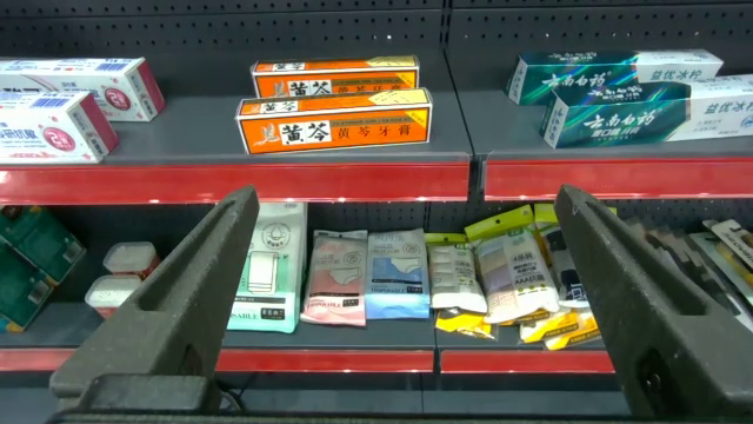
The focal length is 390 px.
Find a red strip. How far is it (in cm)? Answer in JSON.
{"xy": [691, 177], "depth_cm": 38.6}
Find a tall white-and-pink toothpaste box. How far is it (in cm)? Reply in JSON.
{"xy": [55, 128], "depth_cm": 36.5}
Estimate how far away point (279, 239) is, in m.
0.720
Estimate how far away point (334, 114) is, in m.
0.366
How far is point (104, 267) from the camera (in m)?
0.840
